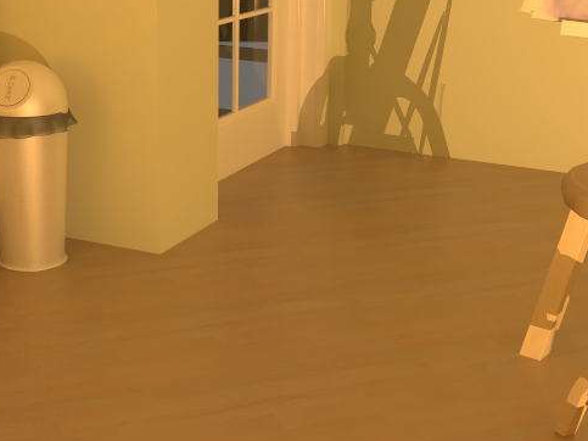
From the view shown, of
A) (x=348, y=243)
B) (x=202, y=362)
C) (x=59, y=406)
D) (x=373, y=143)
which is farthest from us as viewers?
(x=373, y=143)

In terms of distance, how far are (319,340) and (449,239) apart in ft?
2.70

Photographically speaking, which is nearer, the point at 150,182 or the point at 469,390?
the point at 469,390

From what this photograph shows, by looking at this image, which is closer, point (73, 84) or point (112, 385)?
point (112, 385)

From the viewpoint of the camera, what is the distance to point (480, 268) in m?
2.93

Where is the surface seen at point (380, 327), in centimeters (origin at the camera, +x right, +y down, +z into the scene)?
(20, 25, 254)

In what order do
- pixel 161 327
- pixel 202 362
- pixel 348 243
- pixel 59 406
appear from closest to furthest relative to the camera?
1. pixel 59 406
2. pixel 202 362
3. pixel 161 327
4. pixel 348 243

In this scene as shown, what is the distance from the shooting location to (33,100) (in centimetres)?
268

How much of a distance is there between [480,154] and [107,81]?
5.33ft

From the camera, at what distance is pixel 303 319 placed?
2573 millimetres

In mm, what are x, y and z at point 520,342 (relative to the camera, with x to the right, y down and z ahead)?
(520, 281, 2475)

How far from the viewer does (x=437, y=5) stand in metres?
3.89

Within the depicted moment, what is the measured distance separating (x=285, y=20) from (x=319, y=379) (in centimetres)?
200

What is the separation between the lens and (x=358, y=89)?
162 inches

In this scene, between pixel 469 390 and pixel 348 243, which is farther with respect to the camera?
pixel 348 243

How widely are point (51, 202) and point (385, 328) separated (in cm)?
93

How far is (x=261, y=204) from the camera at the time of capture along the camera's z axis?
11.3ft

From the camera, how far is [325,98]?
4109 millimetres

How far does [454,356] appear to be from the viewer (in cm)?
240

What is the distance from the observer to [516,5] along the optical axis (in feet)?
12.4

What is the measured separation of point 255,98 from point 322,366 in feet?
5.63

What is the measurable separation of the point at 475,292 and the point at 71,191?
116cm

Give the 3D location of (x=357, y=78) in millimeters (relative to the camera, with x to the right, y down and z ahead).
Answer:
(241, -540, 4099)
